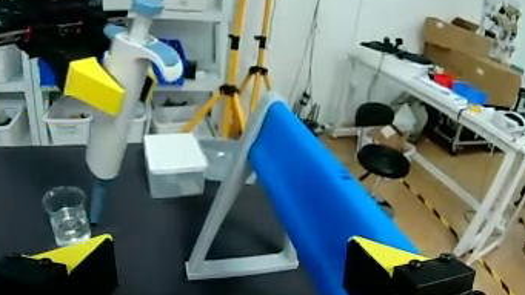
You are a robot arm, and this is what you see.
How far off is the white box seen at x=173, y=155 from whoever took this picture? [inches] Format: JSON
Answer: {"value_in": 23.3}
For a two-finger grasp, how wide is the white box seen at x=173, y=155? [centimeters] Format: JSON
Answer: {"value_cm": 10.6}
